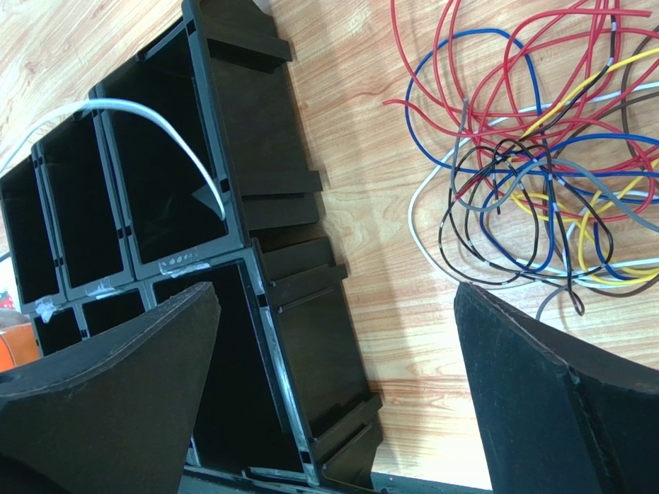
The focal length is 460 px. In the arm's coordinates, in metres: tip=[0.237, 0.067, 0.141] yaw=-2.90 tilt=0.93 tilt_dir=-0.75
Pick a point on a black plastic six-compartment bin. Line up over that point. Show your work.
Black plastic six-compartment bin: at (287, 429)
Spot straight below the gripper: (476, 239)
Offset right in the image ≈ -0.076 m
Offset up in the image ≈ -0.105 m
Image right, in the arm's axes = (cos(yaw), sin(yaw)) = (cos(-2.90), sin(-2.90)) = (-0.971, -0.239)
Image up, in the arm's axes = (-sin(yaw), cos(yaw)) = (0.239, -0.971)
Move = offset right × image right + offset up × image up = -0.076 × (-0.971, -0.239) + (-0.105) × (0.239, -0.971) = (0.049, 0.120) m
New position = tip + move = (0.237, 0.067) + (0.049, 0.120) = (0.286, 0.187) m
Distance to move = √(0.049² + 0.120²) = 0.130 m
Lined up before moving (within 0.02 m)? 0.130 ≥ 0.02, so no
